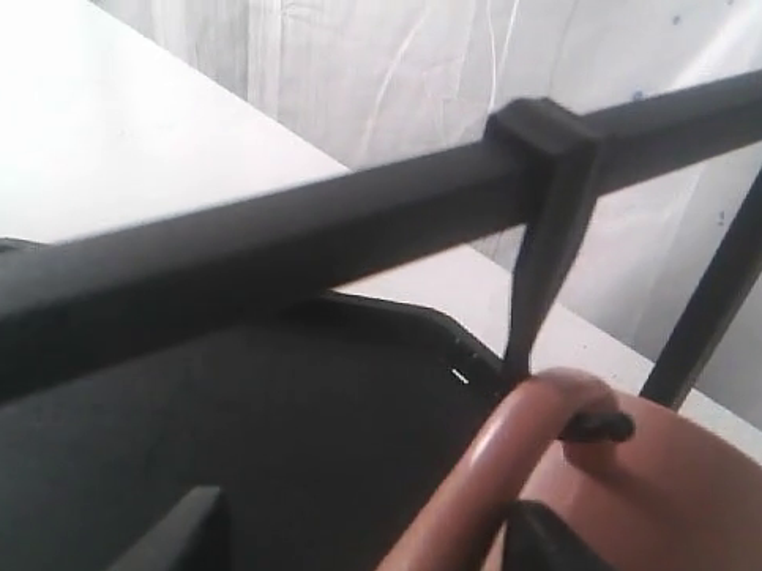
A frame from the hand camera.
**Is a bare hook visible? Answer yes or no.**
No

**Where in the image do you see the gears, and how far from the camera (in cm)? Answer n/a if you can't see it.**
n/a

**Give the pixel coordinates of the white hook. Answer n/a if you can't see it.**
n/a

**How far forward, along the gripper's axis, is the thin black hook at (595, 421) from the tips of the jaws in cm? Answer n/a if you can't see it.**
0.9cm

